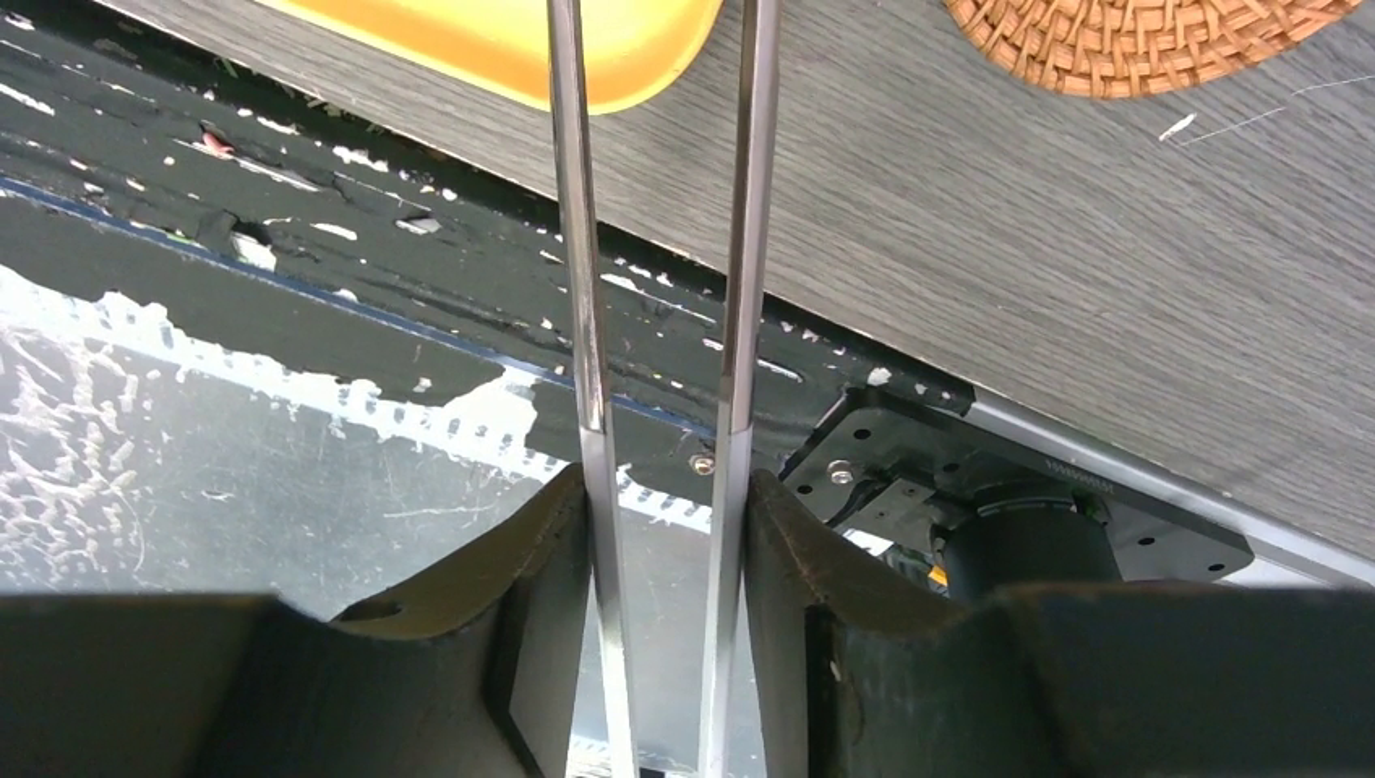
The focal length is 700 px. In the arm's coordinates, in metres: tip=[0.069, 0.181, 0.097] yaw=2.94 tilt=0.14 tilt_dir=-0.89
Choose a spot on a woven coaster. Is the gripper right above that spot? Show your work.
Woven coaster: at (1080, 47)
Spot straight below the gripper: (700, 245)
Gap right in the image ≈ 0.086 m
Gap up in the image ≈ 0.064 m
Image right, in the arm's axes = (cos(yaw), sin(yaw)) = (cos(2.94), sin(2.94)) = (-0.980, 0.200)
Image up, in the arm's axes = (-sin(yaw), cos(yaw)) = (-0.200, -0.980)
Move = gap right × image right + gap up × image up = 0.086 × (-0.980, 0.200) + 0.064 × (-0.200, -0.980) = (-0.097, -0.046) m
Target = tip + move = (0.069, 0.181) + (-0.097, -0.046) = (-0.028, 0.135) m
Length of the move = √((-0.097)² + (-0.046)²) = 0.107 m
Lined up (within 0.02 m)? 0.107 ≥ 0.02, so no
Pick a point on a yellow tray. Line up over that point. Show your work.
Yellow tray: at (474, 39)
Spot straight below the gripper: (700, 245)
Gap right in the image ≈ -0.056 m
Gap up in the image ≈ 0.061 m
Image right, in the arm's axes = (cos(yaw), sin(yaw)) = (cos(2.94), sin(2.94)) = (-0.980, 0.200)
Image up, in the arm's axes = (-sin(yaw), cos(yaw)) = (-0.200, -0.980)
Move = gap right × image right + gap up × image up = -0.056 × (-0.980, 0.200) + 0.061 × (-0.200, -0.980) = (0.043, -0.071) m
Target = tip + move = (0.069, 0.181) + (0.043, -0.071) = (0.112, 0.110) m
Length of the move = √(0.043² + (-0.071)²) = 0.083 m
Lined up already (within 0.02 m)? 0.083 ≥ 0.02, so no
